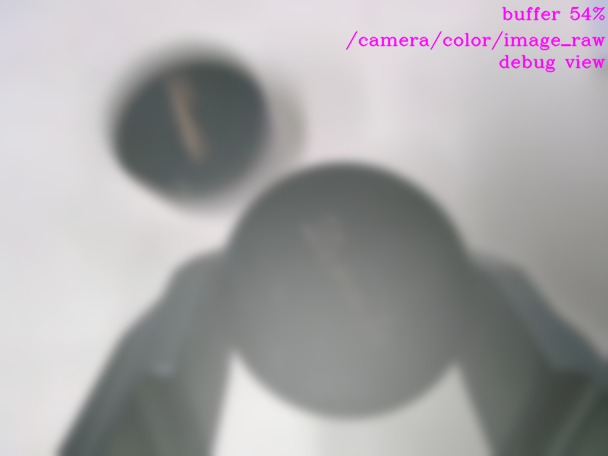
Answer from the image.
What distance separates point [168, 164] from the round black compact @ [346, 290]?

Around 76 millimetres.

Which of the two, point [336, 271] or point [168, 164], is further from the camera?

Point [168, 164].

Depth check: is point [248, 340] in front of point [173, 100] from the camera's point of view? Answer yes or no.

Yes.

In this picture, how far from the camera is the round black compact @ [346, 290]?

Around 76 millimetres.

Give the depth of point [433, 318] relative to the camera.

Around 74 millimetres.

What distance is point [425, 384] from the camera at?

Around 74 millimetres.

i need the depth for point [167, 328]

Around 61 millimetres.

